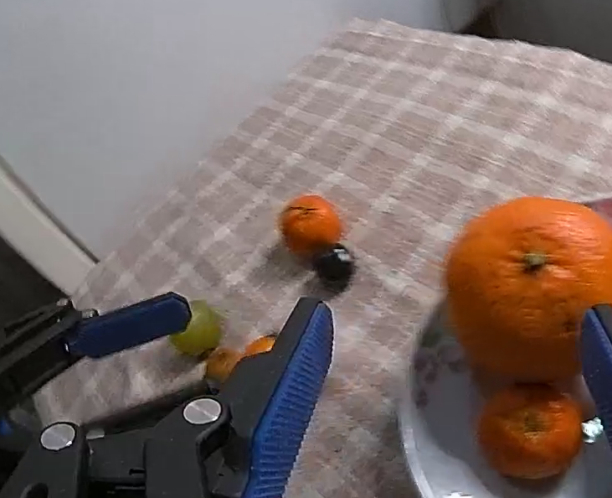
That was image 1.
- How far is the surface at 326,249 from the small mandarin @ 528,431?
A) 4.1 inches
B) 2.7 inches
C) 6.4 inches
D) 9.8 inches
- C
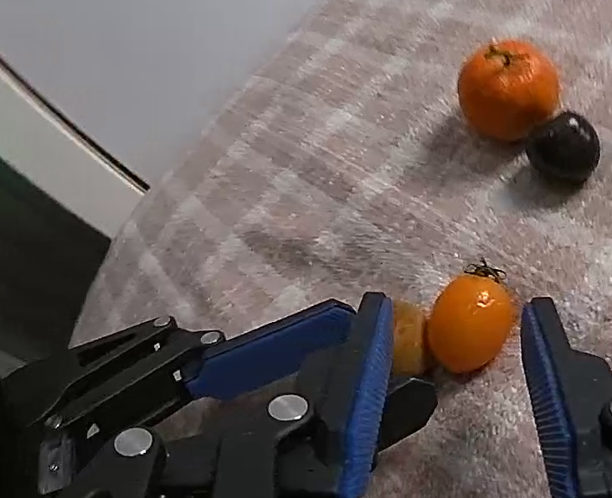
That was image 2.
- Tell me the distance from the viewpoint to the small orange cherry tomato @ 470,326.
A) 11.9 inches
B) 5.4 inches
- B
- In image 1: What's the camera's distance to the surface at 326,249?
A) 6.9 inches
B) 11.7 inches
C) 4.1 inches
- B
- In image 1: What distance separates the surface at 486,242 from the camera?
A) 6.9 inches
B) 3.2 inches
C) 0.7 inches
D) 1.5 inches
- A
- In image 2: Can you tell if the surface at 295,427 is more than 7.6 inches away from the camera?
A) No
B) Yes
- A
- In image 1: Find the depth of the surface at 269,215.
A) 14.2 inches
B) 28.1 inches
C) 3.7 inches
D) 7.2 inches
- A
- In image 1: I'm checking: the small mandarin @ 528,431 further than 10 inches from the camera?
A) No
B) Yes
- A
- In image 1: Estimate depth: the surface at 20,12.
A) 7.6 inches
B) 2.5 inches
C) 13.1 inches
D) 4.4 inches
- C
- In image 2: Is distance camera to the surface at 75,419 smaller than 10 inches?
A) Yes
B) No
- A
